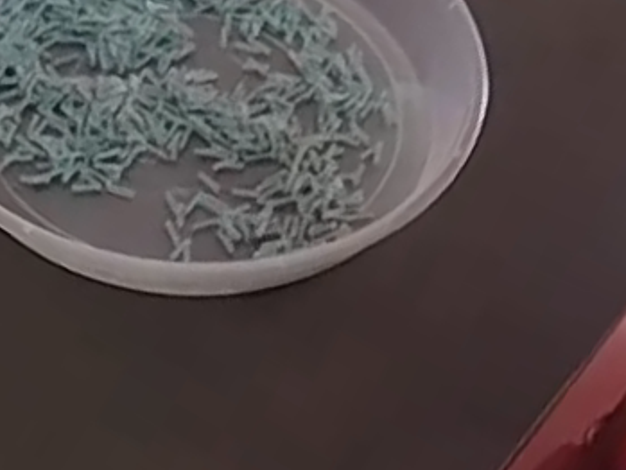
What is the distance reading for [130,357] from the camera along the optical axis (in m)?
0.394

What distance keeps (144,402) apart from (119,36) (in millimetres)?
175

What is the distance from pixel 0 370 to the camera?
383mm

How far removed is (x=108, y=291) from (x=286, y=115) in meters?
0.118

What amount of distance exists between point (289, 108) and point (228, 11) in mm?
68

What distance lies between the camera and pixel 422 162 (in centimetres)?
46.5

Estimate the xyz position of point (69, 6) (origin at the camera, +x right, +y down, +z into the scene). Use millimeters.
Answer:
(-113, -105, 487)

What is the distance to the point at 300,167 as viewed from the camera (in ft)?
1.467

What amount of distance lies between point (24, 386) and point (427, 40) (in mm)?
235

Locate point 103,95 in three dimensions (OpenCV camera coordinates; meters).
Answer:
(-0.089, -0.059, 0.449)

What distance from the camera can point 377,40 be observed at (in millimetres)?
500

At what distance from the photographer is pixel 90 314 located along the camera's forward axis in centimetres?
39.3

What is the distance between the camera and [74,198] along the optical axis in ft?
1.397

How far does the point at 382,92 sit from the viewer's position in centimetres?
48.0

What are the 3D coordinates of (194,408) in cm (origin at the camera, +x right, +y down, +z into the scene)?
(-4.4, 6.3, 39.6)

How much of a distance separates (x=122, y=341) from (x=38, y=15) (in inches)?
6.84

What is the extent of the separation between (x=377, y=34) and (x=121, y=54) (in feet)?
0.391

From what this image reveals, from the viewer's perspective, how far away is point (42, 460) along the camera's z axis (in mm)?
383
